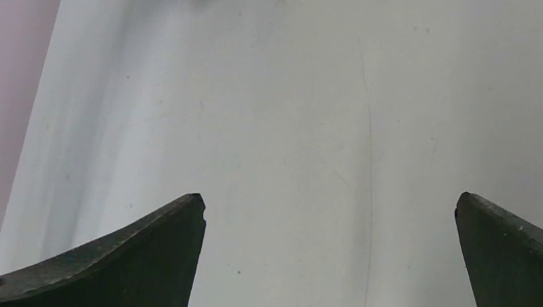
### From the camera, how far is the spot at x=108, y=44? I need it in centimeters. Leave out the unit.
72

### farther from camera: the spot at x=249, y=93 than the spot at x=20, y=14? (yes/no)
No

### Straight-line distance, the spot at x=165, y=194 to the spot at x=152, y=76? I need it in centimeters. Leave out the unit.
18

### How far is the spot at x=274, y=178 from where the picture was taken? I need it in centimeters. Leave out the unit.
44

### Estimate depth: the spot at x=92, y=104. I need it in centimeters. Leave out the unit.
71

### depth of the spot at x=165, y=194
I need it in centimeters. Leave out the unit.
55

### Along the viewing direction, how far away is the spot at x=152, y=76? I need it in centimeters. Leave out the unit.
62

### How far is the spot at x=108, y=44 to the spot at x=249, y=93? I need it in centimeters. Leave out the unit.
34

